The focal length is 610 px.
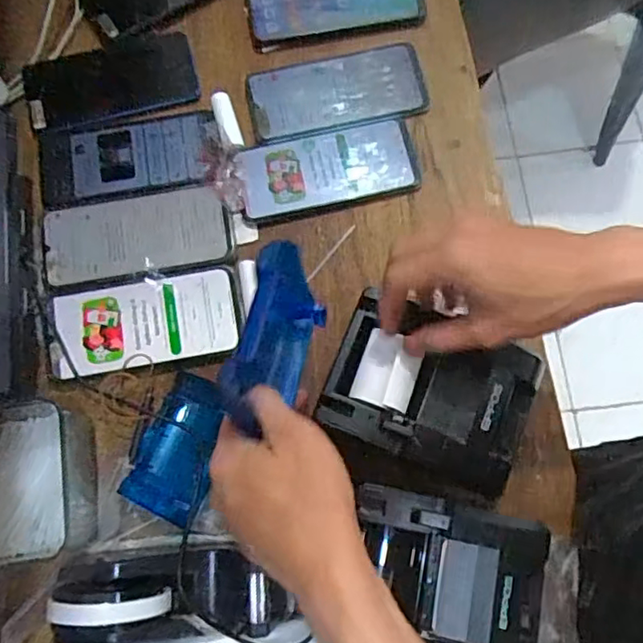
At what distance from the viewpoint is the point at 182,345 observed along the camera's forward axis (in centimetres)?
51.6

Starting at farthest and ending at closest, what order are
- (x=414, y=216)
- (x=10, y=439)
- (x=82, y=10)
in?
(x=82, y=10)
(x=414, y=216)
(x=10, y=439)

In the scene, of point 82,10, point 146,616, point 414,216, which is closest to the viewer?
point 146,616

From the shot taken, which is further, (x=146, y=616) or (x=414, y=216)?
(x=414, y=216)

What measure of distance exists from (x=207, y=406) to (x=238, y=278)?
11.5 centimetres

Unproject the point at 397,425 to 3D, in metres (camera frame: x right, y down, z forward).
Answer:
(0.054, 0.074, 0.434)

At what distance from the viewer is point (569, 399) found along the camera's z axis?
1255 mm

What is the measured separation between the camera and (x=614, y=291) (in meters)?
0.348

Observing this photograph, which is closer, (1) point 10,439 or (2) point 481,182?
(1) point 10,439

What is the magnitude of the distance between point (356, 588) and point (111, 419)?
0.293 metres

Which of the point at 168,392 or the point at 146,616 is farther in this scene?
the point at 168,392

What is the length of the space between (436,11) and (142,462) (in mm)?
504

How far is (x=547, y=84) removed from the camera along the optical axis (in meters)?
1.371

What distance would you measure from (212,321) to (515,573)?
0.990ft

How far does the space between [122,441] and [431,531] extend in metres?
0.256

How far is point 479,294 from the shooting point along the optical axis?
363 mm

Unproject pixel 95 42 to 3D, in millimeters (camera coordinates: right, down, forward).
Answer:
(-220, -272, 589)

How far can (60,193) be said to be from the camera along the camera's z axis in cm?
55.8

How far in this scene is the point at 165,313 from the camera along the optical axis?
521 millimetres

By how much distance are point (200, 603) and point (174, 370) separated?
0.602 ft

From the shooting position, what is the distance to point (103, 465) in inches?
19.31

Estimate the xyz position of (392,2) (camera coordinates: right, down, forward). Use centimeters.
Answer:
(7.0, -31.3, 59.4)

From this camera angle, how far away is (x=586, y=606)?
0.414 metres
